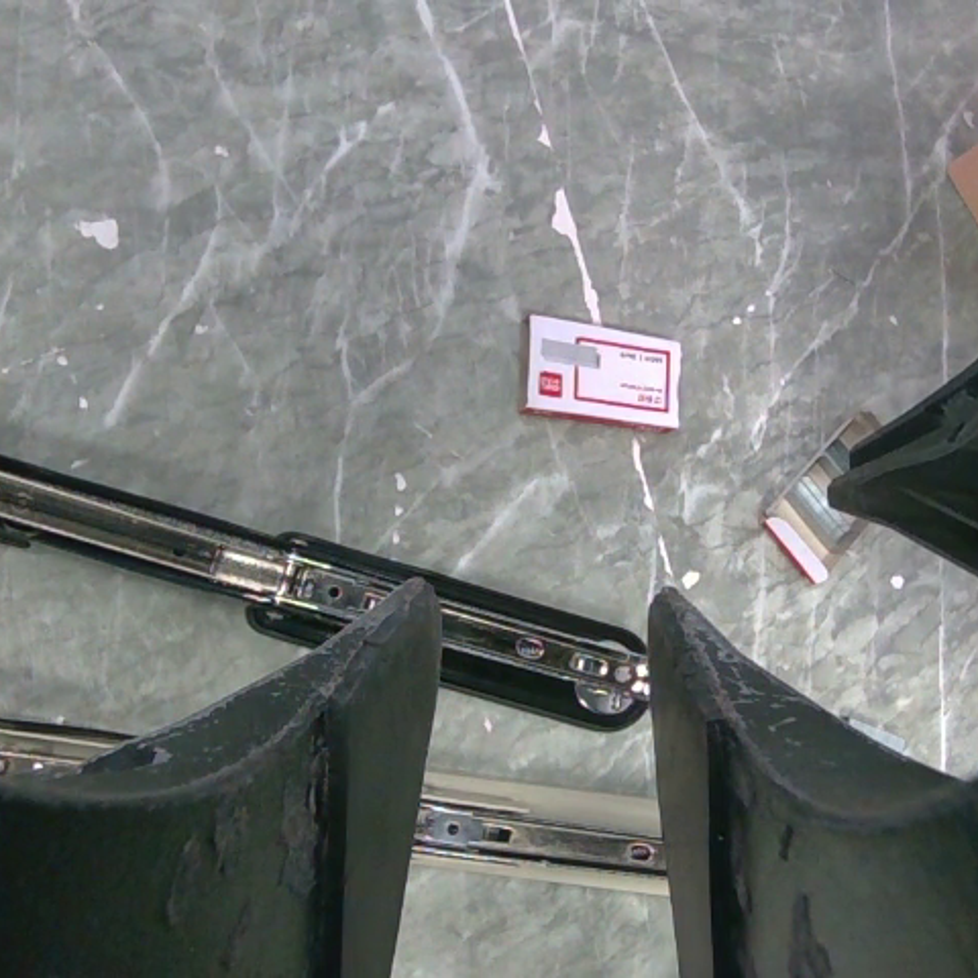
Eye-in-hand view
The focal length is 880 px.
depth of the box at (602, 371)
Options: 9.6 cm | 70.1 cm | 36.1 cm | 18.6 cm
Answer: 36.1 cm
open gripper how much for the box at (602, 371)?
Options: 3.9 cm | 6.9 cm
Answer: 3.9 cm
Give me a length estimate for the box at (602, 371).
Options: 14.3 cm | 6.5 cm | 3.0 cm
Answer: 6.5 cm
